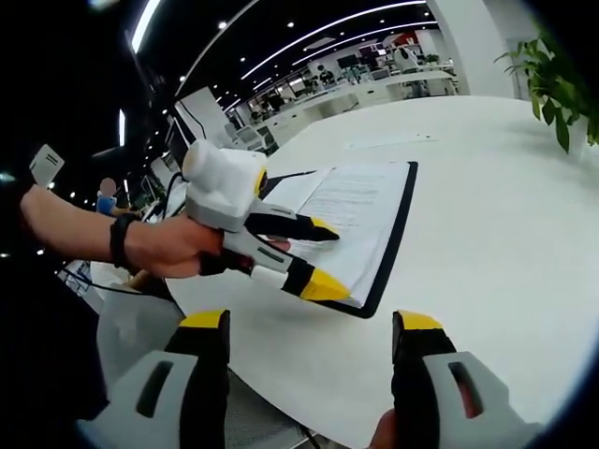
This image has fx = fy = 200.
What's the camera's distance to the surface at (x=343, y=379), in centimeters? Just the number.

14.9

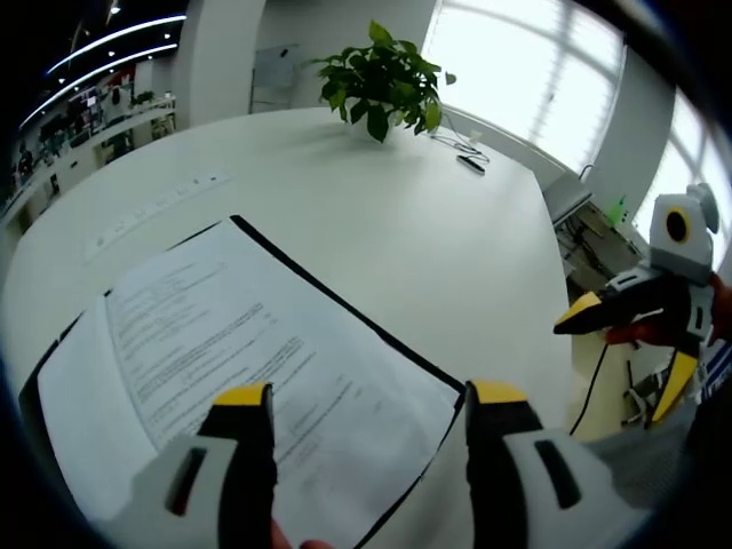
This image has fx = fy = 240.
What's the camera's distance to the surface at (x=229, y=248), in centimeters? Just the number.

22.0

